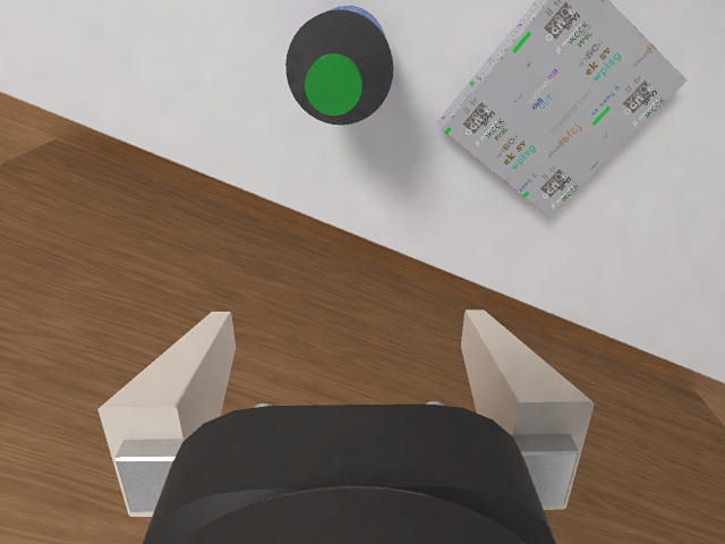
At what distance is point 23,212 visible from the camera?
942 millimetres

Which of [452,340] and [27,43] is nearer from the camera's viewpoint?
[27,43]

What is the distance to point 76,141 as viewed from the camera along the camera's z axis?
1223mm

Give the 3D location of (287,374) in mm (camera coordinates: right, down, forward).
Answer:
(-123, 167, 870)

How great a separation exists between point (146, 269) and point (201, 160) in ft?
1.630

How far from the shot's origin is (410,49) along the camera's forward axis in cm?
47.4

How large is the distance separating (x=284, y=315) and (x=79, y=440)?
442mm

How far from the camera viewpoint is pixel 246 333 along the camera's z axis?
0.915 m

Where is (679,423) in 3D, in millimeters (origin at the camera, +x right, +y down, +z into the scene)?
(783, 374, 1319)

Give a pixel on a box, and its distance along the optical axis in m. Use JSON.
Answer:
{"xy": [560, 98], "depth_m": 0.457}

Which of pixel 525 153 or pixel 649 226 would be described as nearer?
pixel 525 153

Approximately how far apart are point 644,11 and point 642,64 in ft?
0.174

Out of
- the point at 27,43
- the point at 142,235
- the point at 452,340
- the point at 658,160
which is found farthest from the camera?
the point at 452,340

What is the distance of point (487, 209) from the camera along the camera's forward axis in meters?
0.543

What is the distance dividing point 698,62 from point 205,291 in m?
0.796

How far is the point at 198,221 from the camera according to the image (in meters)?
1.175

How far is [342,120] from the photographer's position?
34.4cm

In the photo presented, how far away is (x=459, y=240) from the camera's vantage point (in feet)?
1.835

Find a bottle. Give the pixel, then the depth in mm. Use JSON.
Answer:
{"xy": [338, 71], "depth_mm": 278}
